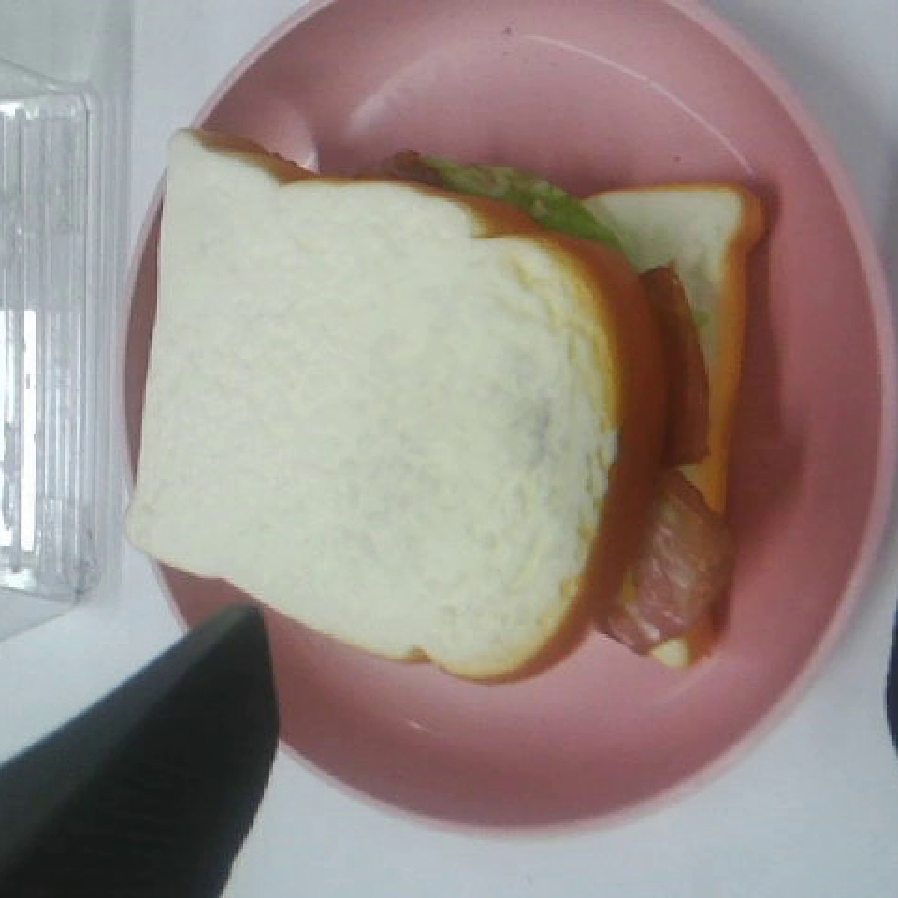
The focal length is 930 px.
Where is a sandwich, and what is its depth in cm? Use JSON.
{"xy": [386, 401], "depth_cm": 19.7}
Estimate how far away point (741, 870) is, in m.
0.23
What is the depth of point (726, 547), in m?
0.20
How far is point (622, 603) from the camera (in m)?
0.20
